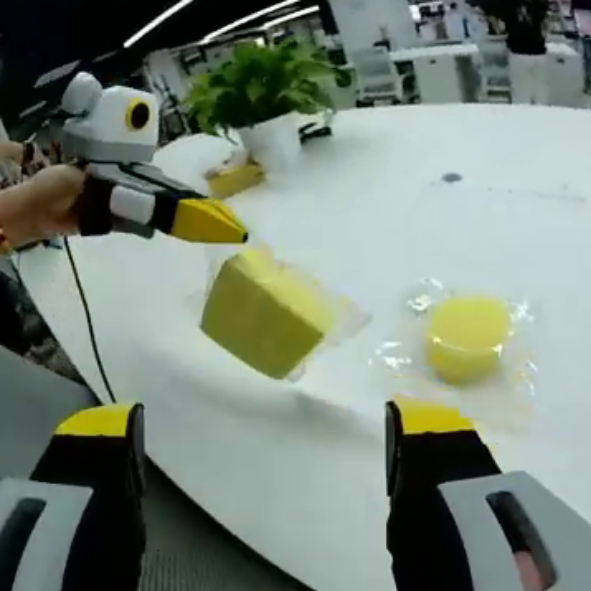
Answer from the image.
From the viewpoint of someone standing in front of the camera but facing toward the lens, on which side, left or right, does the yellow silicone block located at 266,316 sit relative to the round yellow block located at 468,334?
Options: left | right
right

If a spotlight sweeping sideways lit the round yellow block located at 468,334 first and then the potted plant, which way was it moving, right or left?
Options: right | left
left

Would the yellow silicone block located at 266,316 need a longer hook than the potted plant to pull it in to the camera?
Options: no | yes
no

